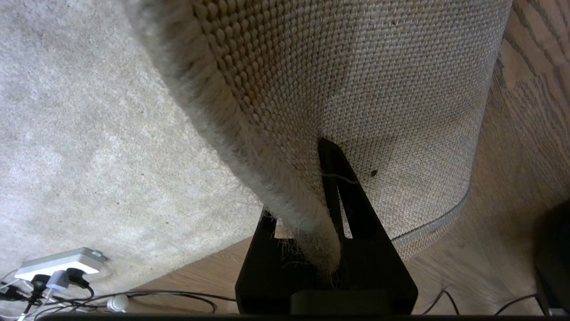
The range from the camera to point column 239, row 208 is 46.1cm.
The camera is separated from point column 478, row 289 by 76.8cm.
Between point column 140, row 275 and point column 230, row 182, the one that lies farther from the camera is point column 140, row 275.
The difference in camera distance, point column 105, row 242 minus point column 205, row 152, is 18.0cm.
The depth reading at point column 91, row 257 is 56.8cm.
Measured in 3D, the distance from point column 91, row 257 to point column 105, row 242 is 6.0cm.
